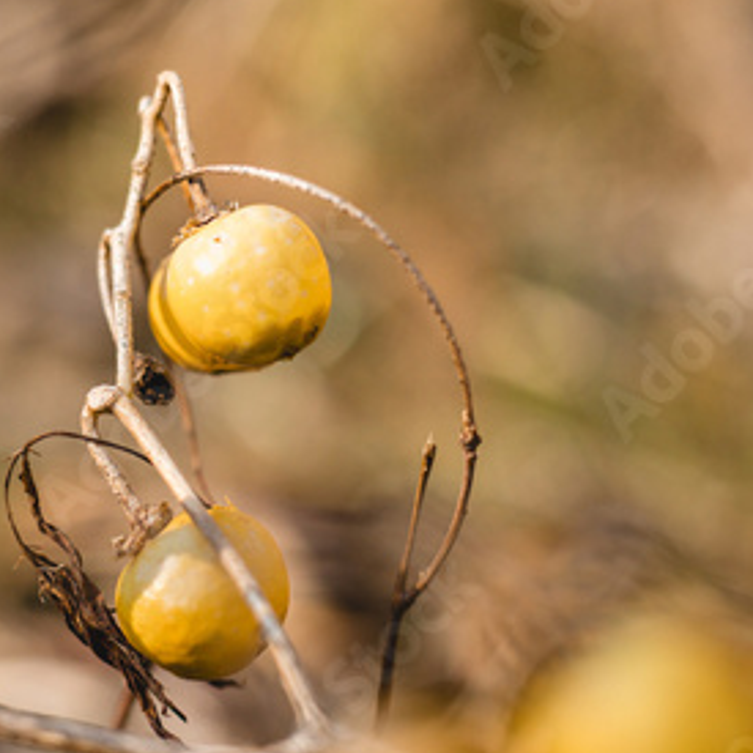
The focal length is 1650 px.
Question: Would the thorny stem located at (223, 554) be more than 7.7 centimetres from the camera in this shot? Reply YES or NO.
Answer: YES.

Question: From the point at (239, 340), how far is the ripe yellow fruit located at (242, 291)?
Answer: Going straight from the point at (239, 340) to the ripe yellow fruit located at (242, 291) covers 0.4 centimetres.

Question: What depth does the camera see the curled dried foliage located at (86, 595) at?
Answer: From the viewpoint of this photo, the curled dried foliage located at (86, 595) is 14.5 centimetres away.

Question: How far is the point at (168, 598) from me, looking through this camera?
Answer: From the viewpoint of this photo, the point at (168, 598) is 13.3 centimetres away.

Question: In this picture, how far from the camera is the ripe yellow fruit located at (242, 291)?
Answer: The ripe yellow fruit located at (242, 291) appears at a camera distance of 14.0 centimetres.

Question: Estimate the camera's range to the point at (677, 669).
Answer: Looking through the camera, the point at (677, 669) is about 16.2 centimetres away.

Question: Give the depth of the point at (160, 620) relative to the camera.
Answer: The distance between the lens and the point at (160, 620) is 13.3 centimetres.

